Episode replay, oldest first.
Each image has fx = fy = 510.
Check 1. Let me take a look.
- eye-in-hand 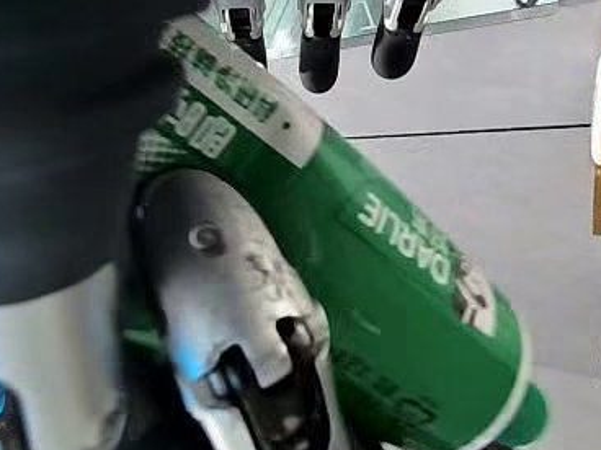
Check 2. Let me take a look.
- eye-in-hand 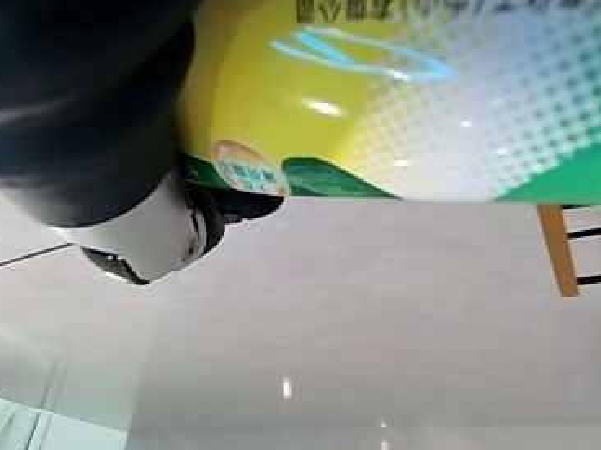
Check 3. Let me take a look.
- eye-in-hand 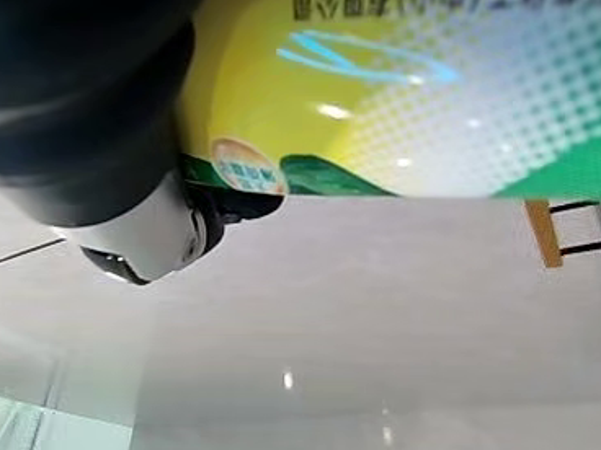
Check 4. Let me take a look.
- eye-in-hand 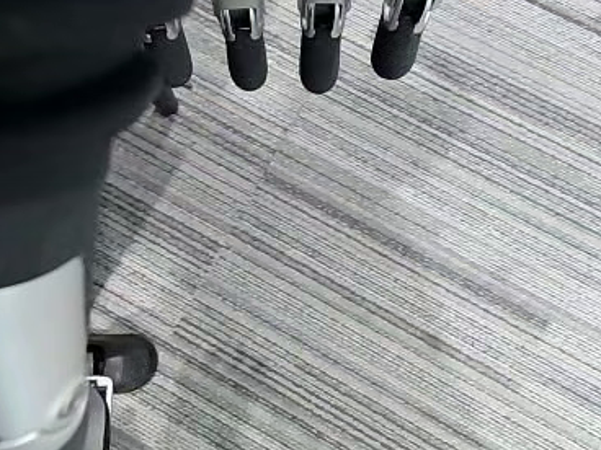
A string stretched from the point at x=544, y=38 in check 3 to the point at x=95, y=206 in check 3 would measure 76 mm.
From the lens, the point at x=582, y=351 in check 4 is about 541 mm away.
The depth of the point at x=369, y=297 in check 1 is 109 mm.
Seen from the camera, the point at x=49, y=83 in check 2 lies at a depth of 64 mm.
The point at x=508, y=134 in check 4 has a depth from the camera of 572 mm.
